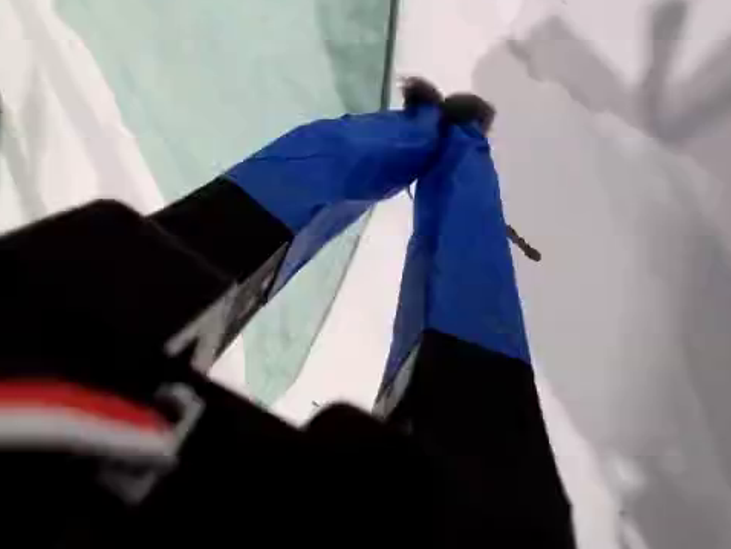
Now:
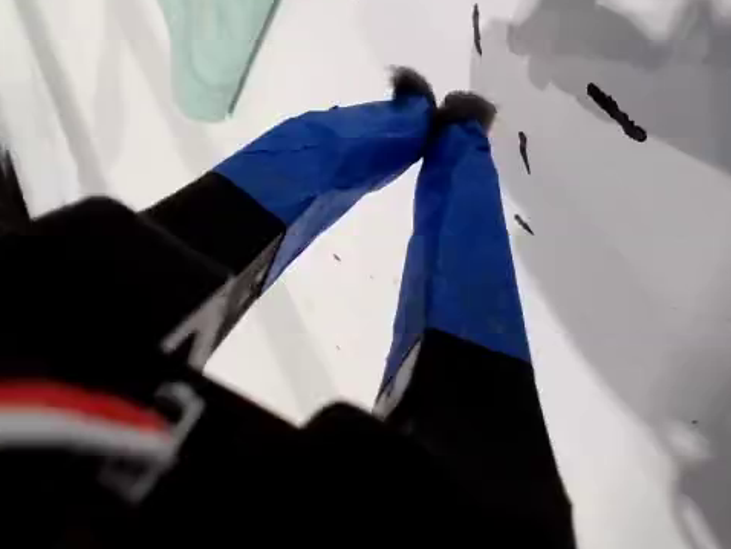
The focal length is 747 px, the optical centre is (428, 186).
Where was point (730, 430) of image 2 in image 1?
[656, 459]
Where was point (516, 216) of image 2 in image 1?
hidden
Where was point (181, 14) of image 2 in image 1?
[174, 179]
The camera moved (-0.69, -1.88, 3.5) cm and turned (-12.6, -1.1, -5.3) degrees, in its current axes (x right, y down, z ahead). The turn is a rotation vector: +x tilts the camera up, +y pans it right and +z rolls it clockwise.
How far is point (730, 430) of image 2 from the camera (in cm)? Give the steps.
Same point in image 1: (656, 459)
Lens distortion: small
With the camera's turn undone = (656, 459) rotated by (12.6, 1.1, 5.3) degrees = (641, 304)
Shift in y = 304 - 430 = -126 px
Pixels from centre = 304 - 186 = 118 px
Depth = (focal length * move down - pixels from centre * move ahead) / shift = (747 * (-1.88) - 118 * 3.5) / (-126) = (-1404.36 - 413) / (-126) = -1817.36 / (-126) = 14.4 cm
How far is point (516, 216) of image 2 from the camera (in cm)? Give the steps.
Same point in image 1: hidden, so can't triangulate
Depth ≈ 17.5 cm
